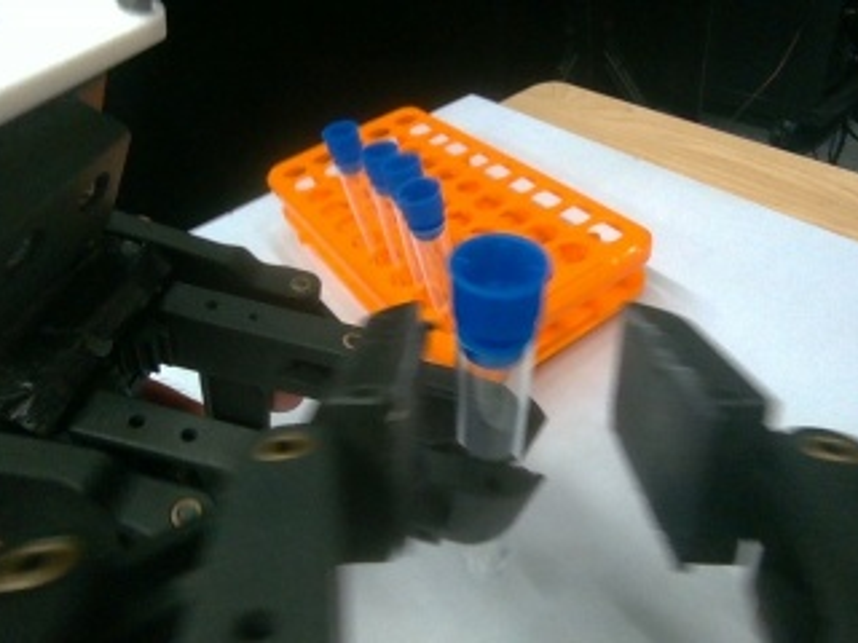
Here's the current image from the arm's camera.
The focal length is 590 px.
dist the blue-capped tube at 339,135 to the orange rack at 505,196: 10.6cm.
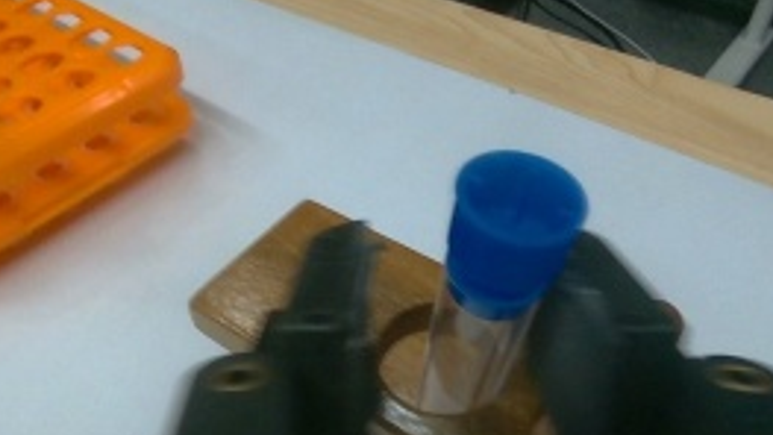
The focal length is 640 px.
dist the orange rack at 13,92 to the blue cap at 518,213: 23.7cm.
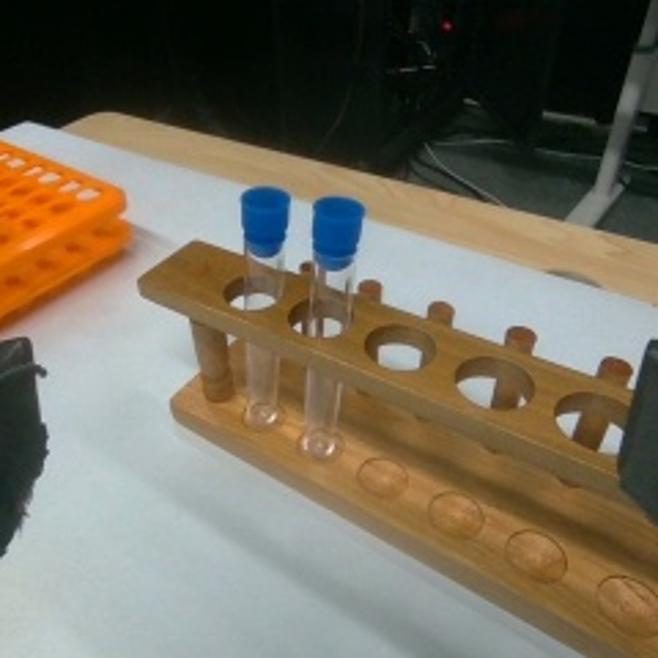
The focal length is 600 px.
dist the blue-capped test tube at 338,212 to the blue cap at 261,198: 2.6cm.
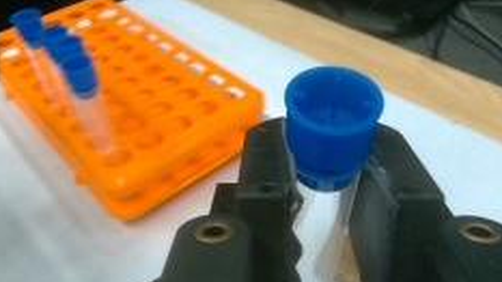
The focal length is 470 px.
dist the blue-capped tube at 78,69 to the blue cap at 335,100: 18.3cm.
